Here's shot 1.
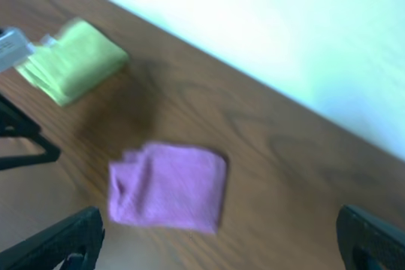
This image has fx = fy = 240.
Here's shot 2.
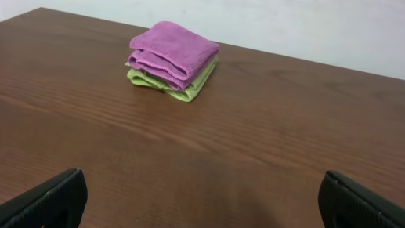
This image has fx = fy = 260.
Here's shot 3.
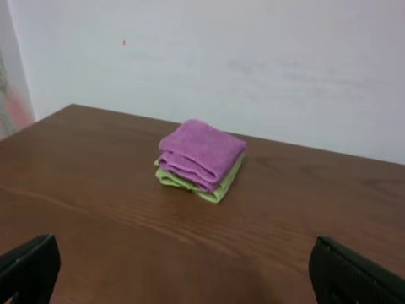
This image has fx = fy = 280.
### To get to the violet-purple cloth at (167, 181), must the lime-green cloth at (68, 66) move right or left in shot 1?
right

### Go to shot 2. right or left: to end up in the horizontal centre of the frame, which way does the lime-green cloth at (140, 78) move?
right

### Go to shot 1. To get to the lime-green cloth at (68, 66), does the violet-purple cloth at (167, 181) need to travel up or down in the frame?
up

